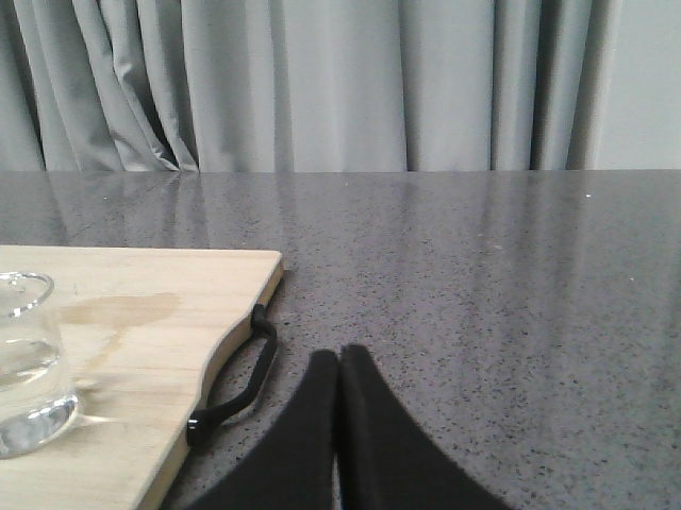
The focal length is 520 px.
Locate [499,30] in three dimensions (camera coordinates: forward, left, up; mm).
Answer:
(651, -192, 266)

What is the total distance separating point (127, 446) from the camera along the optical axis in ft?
0.690

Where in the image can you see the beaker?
(28, 362)

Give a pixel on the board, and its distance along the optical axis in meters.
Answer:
(149, 320), 0.308 meters

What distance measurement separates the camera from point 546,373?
280 millimetres

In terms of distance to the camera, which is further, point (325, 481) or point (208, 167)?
point (208, 167)

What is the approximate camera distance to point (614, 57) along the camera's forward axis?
2.101 ft

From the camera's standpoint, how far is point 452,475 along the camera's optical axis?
0.069 metres

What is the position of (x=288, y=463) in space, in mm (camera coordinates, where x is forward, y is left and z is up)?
(72, 8, -30)

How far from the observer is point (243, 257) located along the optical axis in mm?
392

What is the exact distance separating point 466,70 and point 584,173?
201 millimetres

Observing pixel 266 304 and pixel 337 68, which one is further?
pixel 337 68

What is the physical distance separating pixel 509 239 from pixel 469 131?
0.268m

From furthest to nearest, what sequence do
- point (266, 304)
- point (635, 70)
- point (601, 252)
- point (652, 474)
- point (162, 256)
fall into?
point (635, 70) > point (601, 252) > point (162, 256) > point (266, 304) > point (652, 474)

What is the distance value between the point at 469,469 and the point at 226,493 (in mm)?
180

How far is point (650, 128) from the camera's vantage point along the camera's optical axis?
2.189 feet

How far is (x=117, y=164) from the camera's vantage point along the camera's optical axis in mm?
758

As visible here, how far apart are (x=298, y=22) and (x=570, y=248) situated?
0.457 m

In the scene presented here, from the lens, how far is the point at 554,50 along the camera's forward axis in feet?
2.164
